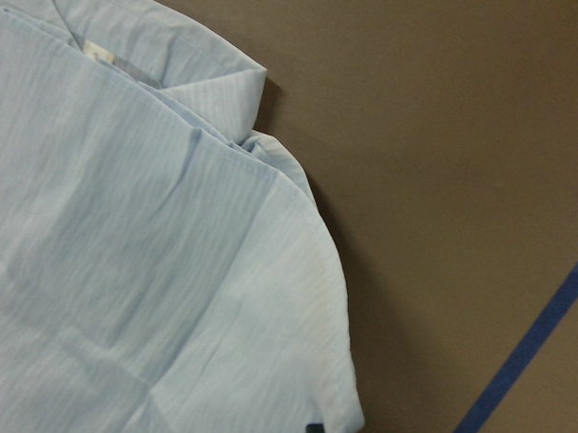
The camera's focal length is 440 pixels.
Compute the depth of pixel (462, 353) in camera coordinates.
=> 23.7 centimetres
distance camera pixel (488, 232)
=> 23.4 centimetres
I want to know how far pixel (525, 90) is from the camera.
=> 23.0 centimetres
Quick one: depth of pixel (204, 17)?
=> 26.8 centimetres
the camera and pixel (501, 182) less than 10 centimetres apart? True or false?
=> false
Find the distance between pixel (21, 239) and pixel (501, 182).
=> 30.2 centimetres
